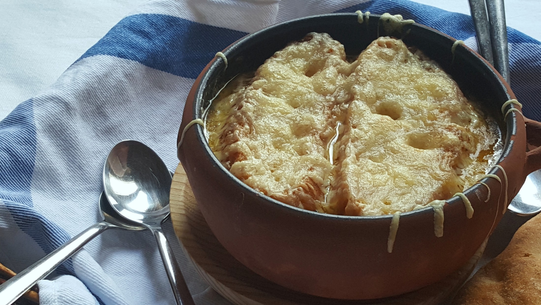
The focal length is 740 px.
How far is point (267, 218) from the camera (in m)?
0.35
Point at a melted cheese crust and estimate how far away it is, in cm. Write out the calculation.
Position in the image: (372, 120)
Edge pixels: (208, 120), (496, 139)
Size in the image = √((496 - 208)² + (139 - 120)²) = 289 px
Real size ≈ 15.4 cm
Depth = focal length × real size / size in the image = 740 × 15.4 / 289 = 39.4 cm
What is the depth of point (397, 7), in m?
0.54
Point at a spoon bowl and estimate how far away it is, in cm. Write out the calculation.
Position in the image: (137, 183)
Edge pixels: (120, 142), (155, 225)
Size in the image = √((155 - 120)² + (225 - 142)²) = 90 px
Real size ≈ 5.7 cm
Depth = focal length × real size / size in the image = 740 × 5.7 / 90 = 46.9 cm
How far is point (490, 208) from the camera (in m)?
0.36
